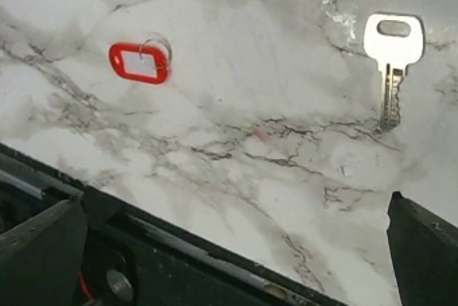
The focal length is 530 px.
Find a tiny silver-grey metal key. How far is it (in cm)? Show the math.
Location: (395, 53)
Endpoints: (394, 15), (394, 127)
Size in pixels = 127 - 15 = 112 px
Real size ≈ 4.9 cm
Depth = focal length × real size / size in pixels = 530 × 4.9 / 112 = 23.2 cm
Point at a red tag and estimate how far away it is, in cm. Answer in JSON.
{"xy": [138, 62], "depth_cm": 31.3}
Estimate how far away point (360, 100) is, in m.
0.240
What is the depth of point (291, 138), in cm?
27.2
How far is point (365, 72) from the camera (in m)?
0.233
